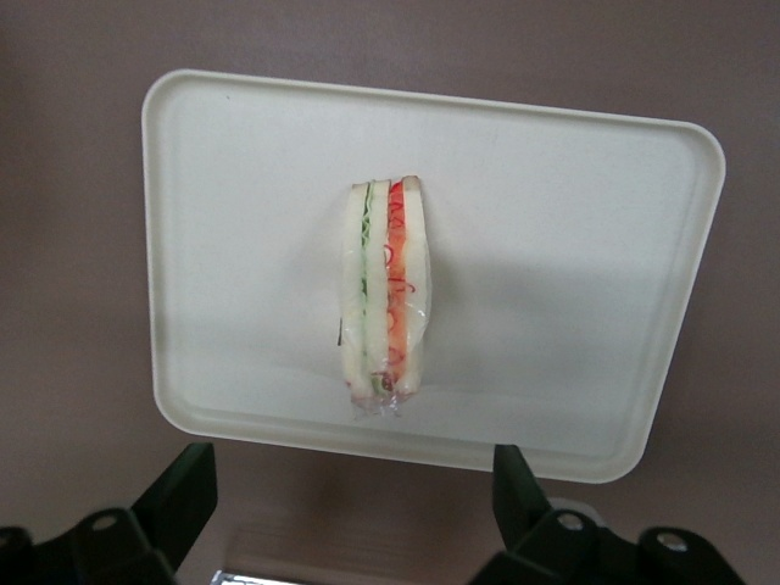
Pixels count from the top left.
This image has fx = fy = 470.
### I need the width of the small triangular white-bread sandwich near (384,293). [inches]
I'd put it at 2.1 in.

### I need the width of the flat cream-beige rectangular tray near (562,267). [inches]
I'd put it at 10.5 in.

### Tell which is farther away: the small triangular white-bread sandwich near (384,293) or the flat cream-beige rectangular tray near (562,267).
Probably the flat cream-beige rectangular tray.

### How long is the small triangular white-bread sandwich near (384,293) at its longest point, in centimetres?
Best guess, 14.5 cm.

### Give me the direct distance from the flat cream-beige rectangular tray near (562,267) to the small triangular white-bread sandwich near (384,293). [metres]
Close to 0.131 m.

